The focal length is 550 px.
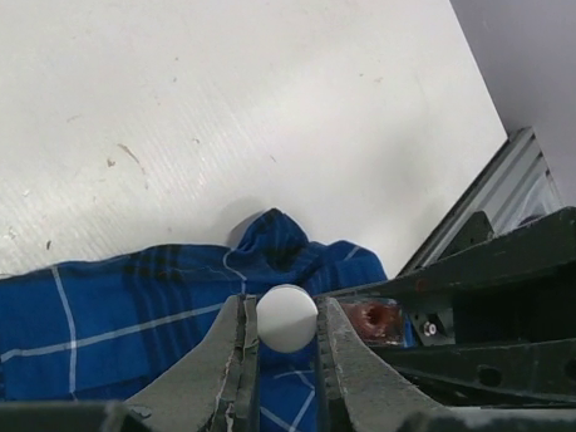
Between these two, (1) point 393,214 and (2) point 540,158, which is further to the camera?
(2) point 540,158

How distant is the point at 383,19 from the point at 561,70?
0.953 ft

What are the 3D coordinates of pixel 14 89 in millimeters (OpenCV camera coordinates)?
(-167, -77, 338)

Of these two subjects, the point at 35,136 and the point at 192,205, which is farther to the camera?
the point at 192,205

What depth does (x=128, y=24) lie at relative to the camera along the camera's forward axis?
0.39m

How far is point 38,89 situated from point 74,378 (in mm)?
180

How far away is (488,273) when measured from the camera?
219 mm

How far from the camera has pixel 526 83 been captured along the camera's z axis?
0.75 m

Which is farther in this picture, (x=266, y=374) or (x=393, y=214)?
(x=393, y=214)

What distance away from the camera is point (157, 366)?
319 millimetres

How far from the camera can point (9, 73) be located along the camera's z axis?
337mm

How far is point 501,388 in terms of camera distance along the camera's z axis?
8.00 inches

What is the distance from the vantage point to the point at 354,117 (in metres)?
0.54

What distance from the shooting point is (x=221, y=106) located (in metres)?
0.44

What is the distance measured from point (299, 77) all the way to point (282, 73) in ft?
0.07

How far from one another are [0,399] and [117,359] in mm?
61

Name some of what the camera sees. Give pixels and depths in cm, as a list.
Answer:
- round white cap (286, 320): 12.8 cm

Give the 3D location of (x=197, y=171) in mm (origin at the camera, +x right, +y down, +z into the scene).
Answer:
(-68, -33, 413)
